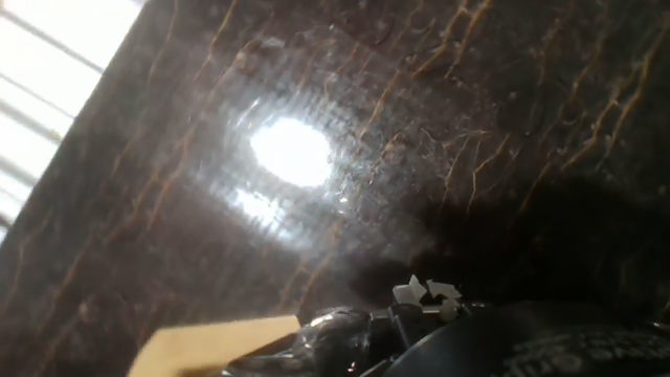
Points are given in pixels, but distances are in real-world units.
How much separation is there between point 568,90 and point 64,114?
1.392 ft

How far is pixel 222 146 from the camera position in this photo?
1.316 ft

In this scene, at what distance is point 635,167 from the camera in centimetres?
39.6

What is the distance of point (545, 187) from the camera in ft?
1.30

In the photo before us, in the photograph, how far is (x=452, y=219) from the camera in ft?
1.31

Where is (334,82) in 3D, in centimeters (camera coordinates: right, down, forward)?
(-0.6, -9.2, 39.9)

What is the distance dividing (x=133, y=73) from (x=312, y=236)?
8.01 inches

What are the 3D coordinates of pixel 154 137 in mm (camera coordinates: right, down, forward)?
(-159, -46, 402)

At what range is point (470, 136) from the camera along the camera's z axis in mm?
398

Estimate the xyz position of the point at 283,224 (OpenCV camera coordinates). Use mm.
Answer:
(-50, 28, 402)

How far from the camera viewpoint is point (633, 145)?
0.40 meters

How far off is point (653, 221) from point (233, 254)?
0.35 meters

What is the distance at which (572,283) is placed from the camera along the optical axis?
39.9cm

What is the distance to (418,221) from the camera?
1.313ft

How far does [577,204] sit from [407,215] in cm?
14.1

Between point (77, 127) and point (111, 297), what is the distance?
5.81 inches

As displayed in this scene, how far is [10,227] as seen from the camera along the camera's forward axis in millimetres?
406

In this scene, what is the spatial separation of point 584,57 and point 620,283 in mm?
191
